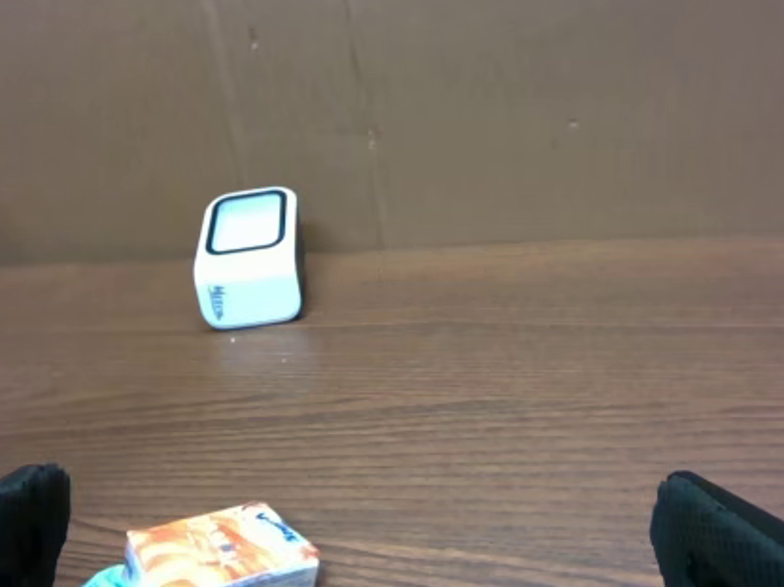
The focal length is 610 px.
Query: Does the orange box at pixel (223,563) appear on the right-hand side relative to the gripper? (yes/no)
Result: no
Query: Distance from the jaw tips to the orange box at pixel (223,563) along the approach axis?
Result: 11.6 cm
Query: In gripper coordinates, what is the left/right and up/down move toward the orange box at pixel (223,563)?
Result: 6.1 cm left and 15.2 cm down
